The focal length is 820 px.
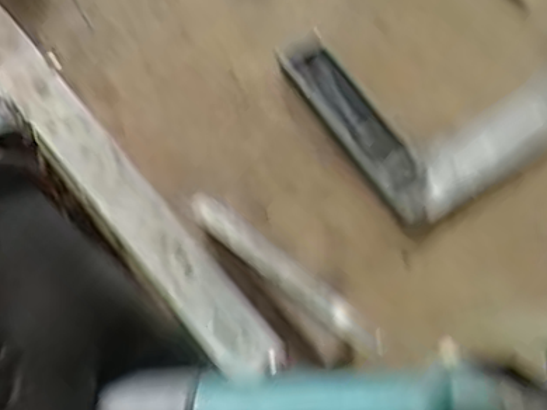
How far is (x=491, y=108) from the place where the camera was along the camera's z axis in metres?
0.688

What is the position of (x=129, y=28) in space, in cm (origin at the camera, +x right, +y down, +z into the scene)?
(-12.9, -15.8, 73.4)

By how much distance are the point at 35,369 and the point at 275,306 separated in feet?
1.231

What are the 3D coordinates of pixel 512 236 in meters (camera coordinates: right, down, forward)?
(0.194, 0.026, 0.673)

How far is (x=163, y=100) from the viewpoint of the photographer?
70.5cm

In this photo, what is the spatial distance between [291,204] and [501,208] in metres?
0.172

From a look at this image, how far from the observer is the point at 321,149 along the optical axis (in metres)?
0.692

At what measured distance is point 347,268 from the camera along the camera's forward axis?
0.667 m

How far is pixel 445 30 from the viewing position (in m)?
0.734

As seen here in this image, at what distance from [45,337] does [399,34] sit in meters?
0.540

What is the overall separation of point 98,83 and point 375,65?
0.798 feet

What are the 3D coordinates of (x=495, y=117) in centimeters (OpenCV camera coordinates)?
(18.3, -7.2, 68.7)

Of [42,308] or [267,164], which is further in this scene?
[267,164]

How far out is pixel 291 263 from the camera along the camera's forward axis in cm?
62.3

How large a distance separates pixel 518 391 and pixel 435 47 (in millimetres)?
510

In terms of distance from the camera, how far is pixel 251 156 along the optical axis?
70.2cm

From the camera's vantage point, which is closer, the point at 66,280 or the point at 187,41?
the point at 66,280

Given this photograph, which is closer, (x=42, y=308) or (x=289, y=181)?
(x=42, y=308)

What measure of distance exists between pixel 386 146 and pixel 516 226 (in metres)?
0.124

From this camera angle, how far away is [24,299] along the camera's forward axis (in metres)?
0.278

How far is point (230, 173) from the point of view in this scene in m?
0.690
